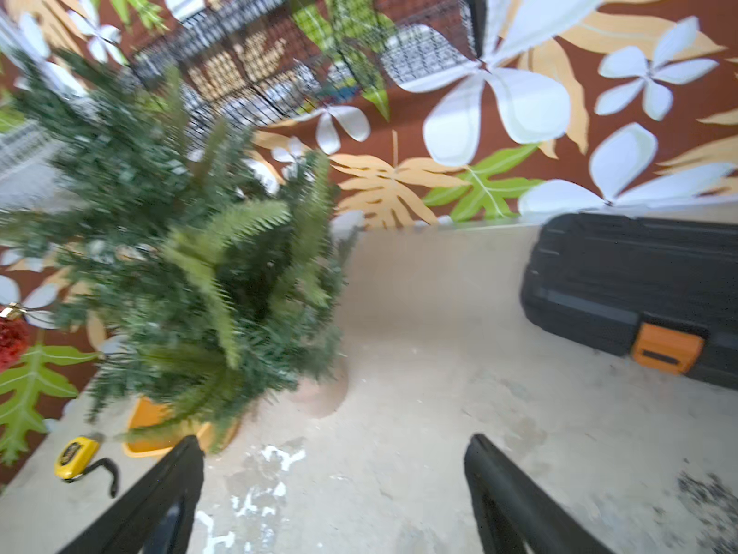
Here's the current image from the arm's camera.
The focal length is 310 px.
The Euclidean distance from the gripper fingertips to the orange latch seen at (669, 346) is 34 cm.
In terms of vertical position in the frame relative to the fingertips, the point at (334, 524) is further down.
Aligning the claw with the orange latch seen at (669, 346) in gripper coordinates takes 29 cm to the right and 8 cm down.
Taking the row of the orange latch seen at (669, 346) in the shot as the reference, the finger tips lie below it.
